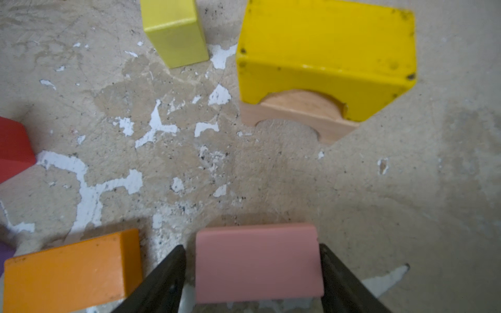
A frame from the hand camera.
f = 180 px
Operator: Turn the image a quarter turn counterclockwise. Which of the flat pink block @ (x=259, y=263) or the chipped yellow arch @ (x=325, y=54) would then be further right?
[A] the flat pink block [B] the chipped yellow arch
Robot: A
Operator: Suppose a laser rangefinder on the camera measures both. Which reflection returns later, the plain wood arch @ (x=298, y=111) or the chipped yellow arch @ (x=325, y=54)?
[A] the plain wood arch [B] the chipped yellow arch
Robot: A
